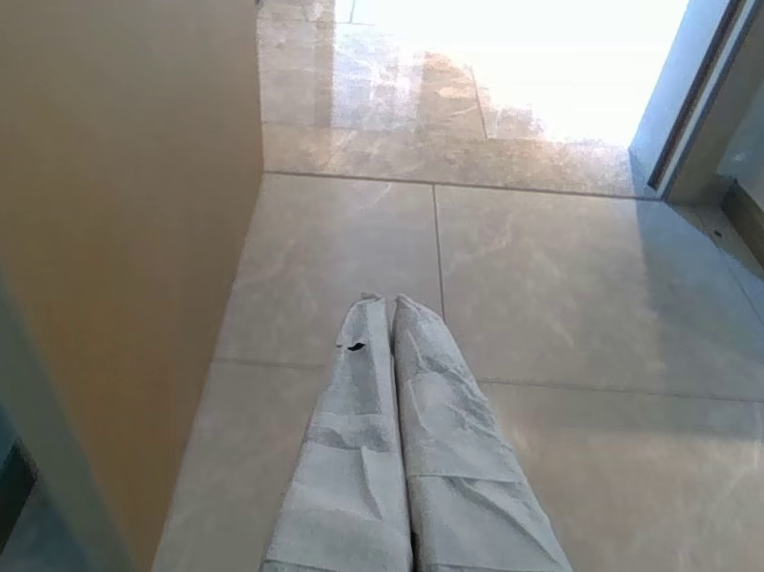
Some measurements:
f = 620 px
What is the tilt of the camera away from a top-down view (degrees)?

50 deg

